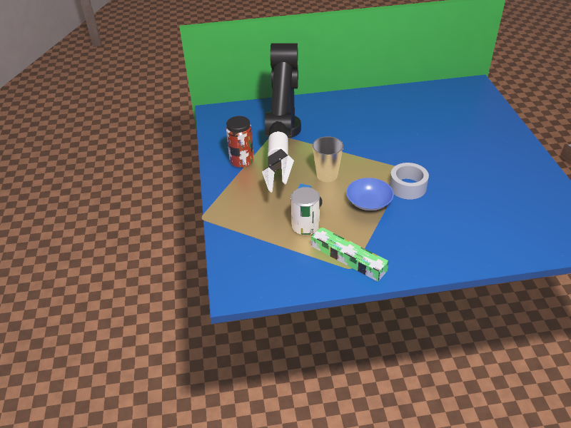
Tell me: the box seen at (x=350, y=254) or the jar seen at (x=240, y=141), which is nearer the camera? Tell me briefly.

The box is closer.

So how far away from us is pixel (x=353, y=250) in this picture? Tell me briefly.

About 1.45 meters.

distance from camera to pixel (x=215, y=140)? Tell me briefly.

About 1.87 meters from the camera.

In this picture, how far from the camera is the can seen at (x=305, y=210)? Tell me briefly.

The camera is 1.48 meters from the can seen at (x=305, y=210).

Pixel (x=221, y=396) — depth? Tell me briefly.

I'd estimate 2.02 meters.

